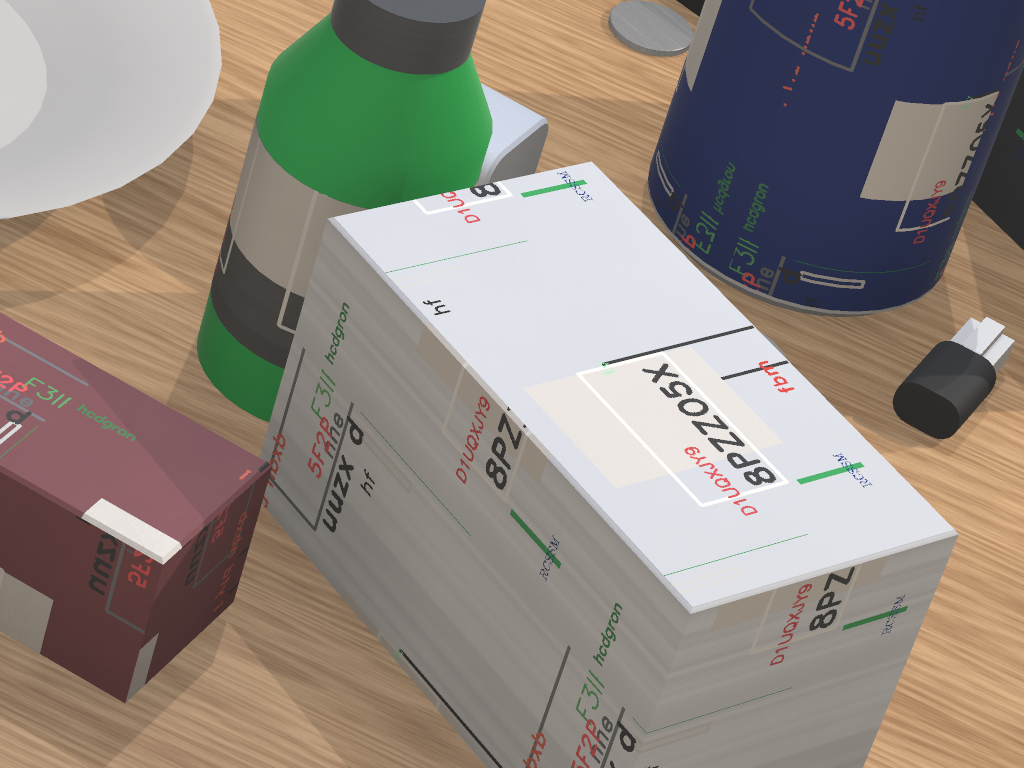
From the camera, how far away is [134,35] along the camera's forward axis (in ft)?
3.411

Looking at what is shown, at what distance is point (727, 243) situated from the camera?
1.035m

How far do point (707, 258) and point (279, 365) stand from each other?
5.16 inches

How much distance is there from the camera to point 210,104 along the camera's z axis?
3.324ft

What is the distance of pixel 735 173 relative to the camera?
3.365ft

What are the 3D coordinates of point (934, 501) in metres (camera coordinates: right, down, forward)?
(0.094, 0.026, 1.000)

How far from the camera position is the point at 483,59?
1.094m

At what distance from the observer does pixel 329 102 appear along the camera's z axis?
0.920 metres

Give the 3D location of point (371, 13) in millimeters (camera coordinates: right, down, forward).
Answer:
(-28, -75, 911)

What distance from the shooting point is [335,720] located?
0.893m

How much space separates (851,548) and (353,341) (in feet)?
0.370

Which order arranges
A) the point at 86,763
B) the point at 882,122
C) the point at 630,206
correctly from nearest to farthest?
the point at 86,763, the point at 630,206, the point at 882,122

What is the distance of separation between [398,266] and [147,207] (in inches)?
5.34

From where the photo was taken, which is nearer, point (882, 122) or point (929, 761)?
point (929, 761)

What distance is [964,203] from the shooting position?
104.1 centimetres

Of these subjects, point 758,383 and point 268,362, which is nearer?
point 758,383

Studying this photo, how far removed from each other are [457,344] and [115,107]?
172 mm
